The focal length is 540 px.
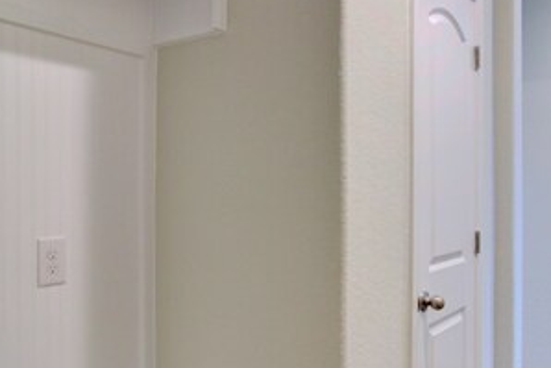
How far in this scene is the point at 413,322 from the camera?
1605mm

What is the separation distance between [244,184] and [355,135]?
0.34m

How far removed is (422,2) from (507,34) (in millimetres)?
891

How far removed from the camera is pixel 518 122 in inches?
95.8

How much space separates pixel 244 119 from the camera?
1.51m

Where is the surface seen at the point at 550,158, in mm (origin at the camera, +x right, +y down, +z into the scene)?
(1812, -167, 3461)

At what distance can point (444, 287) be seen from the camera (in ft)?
6.09

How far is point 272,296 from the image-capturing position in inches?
56.6

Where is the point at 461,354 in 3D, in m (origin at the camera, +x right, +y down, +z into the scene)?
(0.71, 0.65, 1.99)

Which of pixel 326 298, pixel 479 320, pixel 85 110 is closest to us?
pixel 326 298

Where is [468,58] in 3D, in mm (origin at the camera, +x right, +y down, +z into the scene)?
(780, -502, 2140)

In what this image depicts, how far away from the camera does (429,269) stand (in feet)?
5.73

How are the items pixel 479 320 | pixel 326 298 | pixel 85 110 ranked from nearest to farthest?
pixel 326 298
pixel 85 110
pixel 479 320

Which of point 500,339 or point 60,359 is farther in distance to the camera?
point 500,339

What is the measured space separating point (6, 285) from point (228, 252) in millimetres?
577

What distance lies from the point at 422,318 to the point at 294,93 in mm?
826

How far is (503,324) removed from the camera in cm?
238

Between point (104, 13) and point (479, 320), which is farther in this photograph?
point (479, 320)

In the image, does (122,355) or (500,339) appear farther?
(500,339)

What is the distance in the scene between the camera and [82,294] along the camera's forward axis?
5.12 ft

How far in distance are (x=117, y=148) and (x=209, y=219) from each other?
1.19 ft

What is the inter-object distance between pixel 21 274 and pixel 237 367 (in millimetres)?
631

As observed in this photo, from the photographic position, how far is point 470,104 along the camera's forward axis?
7.04 feet
